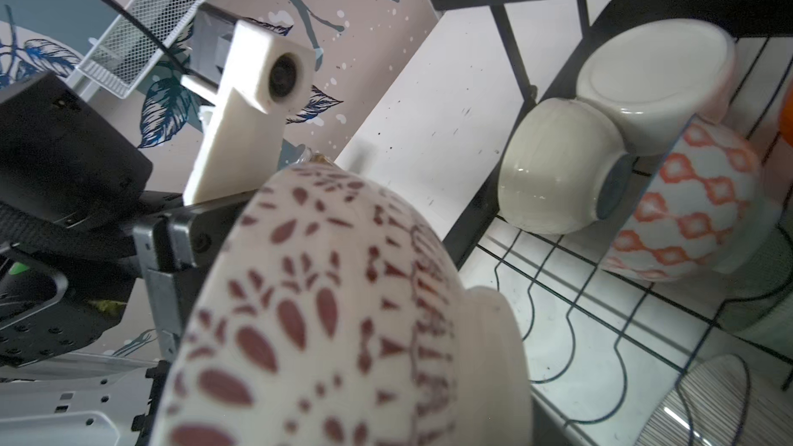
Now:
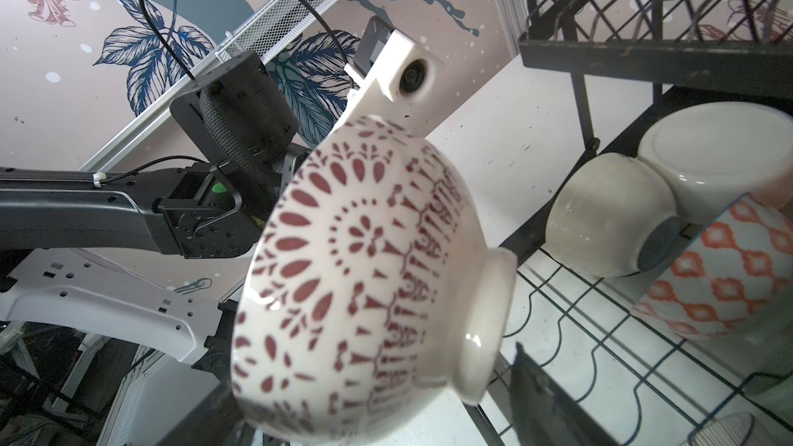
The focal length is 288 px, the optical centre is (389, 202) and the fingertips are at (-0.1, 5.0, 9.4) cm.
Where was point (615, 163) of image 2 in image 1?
[557, 110]
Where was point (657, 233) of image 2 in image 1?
[611, 176]
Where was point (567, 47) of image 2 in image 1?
out of view
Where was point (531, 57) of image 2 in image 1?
out of view
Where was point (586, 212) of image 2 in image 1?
[537, 169]
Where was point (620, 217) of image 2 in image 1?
[571, 167]
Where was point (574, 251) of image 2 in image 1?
[531, 213]
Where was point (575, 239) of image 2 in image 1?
[530, 200]
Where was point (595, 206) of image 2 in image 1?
[544, 160]
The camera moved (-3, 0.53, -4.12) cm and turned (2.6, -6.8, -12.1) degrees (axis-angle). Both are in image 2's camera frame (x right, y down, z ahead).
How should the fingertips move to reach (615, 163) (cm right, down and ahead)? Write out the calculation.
Match in image 1: (557, 110)
Lens distortion: small
With the camera's turn undone = (557, 110) rotated by (-2.6, 6.8, 12.1) degrees = (620, 160)
Shift in x = 620 − 615 = 5 px, too small to triangulate
Estimated depth ≈ 25.3 cm
Right of the camera ≈ 19.9 cm
Down from the camera ≈ -3.2 cm
Offset = (right, down, depth) − fingertips = (19.9, -3.2, 25.3) − (-0.1, 5.0, 9.4) = (20.0, -8.2, 15.9) cm
Would the fingertips close on that exact spot? no
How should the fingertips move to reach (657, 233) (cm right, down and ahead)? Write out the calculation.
Match in image 1: (611, 176)
Lens distortion: small
With the camera's turn undone = (611, 176) rotated by (-2.6, 6.8, 12.1) degrees = (670, 243)
Shift in x = 670 − 657 = 13 px
Pixels from centre = 670 − 389 = 281 px
Depth = (focal length × move right − pixels from centre × move ahead) ÷ shift = (288 × (-3) − 281 × (-4.12)) ÷ 13 = (-864 − (-1157.72)) ÷ 13 = 293.72 ÷ 13 = 22.6 cm
Right of the camera ≈ 21.1 cm
Down from the camera ≈ 2.3 cm
Offset = (right, down, depth) − fingertips = (21.1, 2.3, 22.6) − (-0.1, 5.0, 9.4) = (21.2, -2.7, 13.2) cm
Would the fingertips close on that exact spot? no
